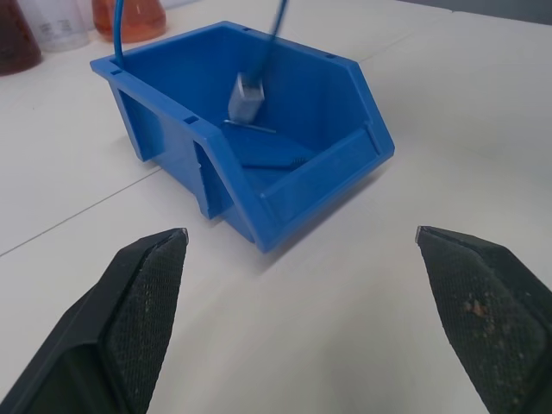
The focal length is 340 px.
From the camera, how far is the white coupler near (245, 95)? 0.272 m
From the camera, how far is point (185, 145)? 0.200 m
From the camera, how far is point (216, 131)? 0.169 m
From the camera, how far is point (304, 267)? 0.206 m
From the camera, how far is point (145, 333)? 0.071 m
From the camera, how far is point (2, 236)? 0.243 m
